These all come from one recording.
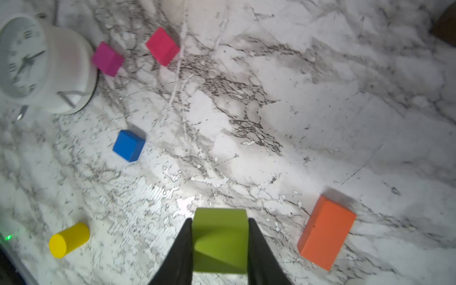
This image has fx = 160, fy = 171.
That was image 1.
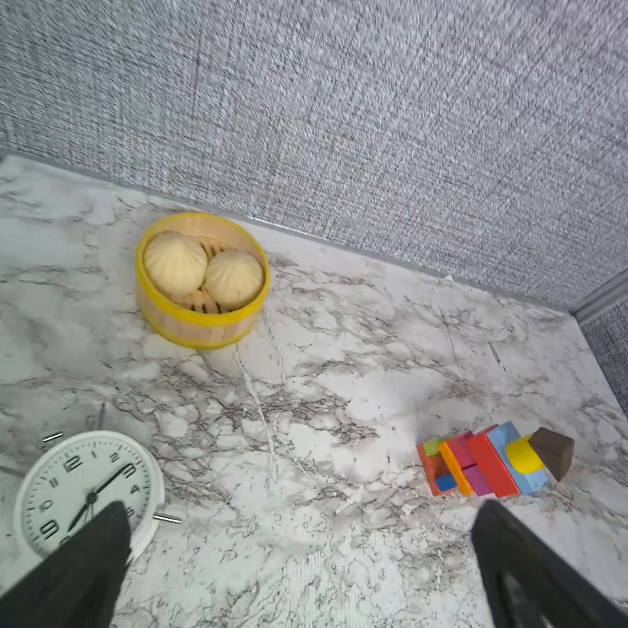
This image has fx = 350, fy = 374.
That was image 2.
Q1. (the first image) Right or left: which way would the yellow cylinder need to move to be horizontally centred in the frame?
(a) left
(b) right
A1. b

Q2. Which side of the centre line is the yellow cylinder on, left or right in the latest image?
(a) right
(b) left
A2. a

